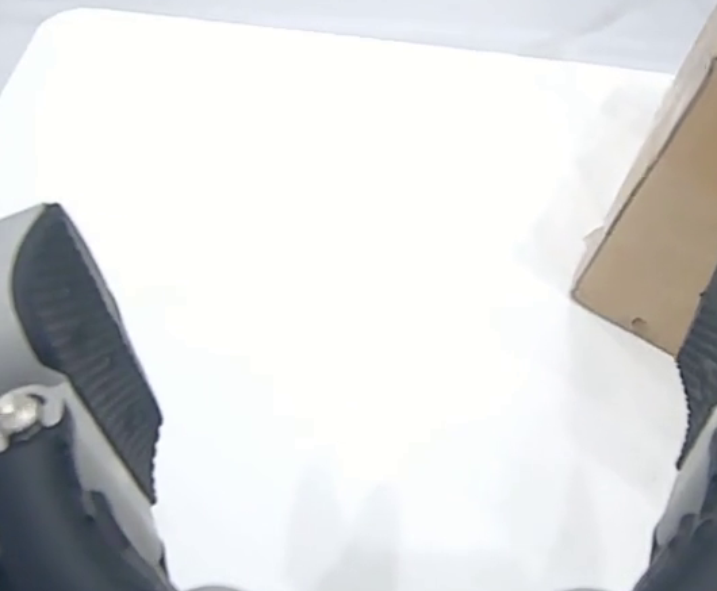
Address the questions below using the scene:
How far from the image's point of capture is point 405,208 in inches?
14.87

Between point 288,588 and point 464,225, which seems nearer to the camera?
point 288,588

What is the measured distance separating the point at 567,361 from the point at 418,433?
0.295 feet

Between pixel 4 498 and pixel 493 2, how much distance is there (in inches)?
71.95

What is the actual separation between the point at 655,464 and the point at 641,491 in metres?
0.02

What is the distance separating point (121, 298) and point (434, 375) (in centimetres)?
15.8

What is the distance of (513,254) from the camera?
0.37m

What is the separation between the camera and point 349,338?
32.7cm

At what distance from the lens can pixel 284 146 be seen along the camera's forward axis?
394 mm

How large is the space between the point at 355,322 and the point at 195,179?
5.04 inches

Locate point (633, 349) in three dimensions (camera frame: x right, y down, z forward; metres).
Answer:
(0.147, 0.029, 0.342)

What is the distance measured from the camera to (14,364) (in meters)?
0.08

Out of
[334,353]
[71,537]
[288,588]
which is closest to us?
[71,537]

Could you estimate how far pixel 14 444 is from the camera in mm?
78

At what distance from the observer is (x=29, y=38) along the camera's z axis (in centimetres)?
132.0

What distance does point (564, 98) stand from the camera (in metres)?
0.46

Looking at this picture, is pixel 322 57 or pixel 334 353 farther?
pixel 322 57

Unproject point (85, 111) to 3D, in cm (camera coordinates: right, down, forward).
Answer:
(-16.6, -11.2, 38.8)

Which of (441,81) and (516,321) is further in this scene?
(441,81)

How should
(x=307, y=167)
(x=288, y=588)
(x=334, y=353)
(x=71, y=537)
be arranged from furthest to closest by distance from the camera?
(x=307, y=167)
(x=334, y=353)
(x=288, y=588)
(x=71, y=537)

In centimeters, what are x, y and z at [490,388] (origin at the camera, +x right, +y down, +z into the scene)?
(6.5, 4.5, 32.1)

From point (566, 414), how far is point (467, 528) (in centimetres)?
7.6

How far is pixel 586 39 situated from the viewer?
1.61 meters
